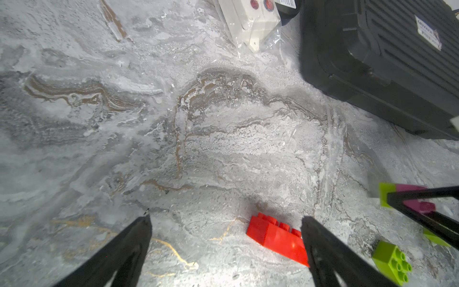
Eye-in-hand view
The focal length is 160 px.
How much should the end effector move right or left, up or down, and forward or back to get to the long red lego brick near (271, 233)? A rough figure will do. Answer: right: 4 cm, down: 5 cm and forward: 3 cm
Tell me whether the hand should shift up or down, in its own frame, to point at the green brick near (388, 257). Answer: down
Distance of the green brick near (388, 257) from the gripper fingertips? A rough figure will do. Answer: 26 cm
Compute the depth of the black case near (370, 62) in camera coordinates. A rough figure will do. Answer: 19 cm
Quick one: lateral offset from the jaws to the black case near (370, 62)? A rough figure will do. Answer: right: 17 cm
